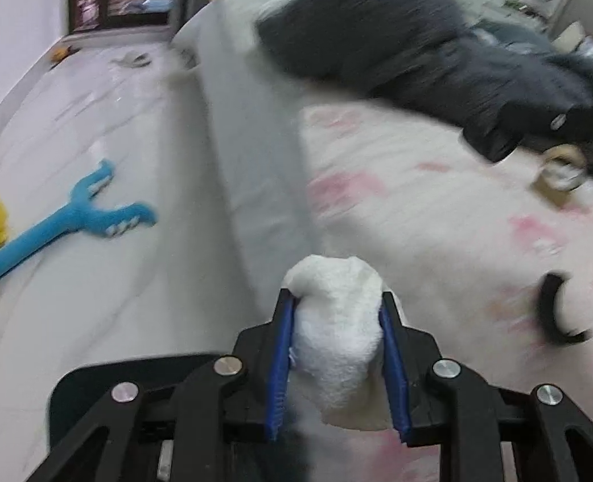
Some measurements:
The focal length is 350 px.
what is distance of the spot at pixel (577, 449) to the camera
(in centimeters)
Maybe 4.5 centimeters.
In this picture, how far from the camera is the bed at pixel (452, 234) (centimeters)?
I'd say 23.1 centimeters.
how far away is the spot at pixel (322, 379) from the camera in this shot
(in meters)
About 0.103 meters from the camera.
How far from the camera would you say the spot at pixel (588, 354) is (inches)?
That's 6.5 inches.
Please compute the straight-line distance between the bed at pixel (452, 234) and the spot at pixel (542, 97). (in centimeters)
My estimate is 29.8 centimeters.
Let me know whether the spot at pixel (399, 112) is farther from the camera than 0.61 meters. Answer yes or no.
no
